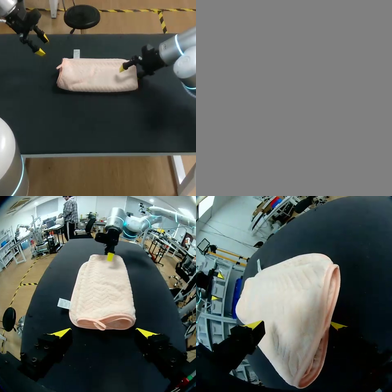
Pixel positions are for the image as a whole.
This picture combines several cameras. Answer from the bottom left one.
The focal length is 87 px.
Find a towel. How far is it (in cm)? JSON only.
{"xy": [103, 292], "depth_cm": 27.1}
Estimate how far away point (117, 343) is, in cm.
22.9
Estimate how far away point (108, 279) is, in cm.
30.3
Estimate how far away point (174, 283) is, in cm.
156.3
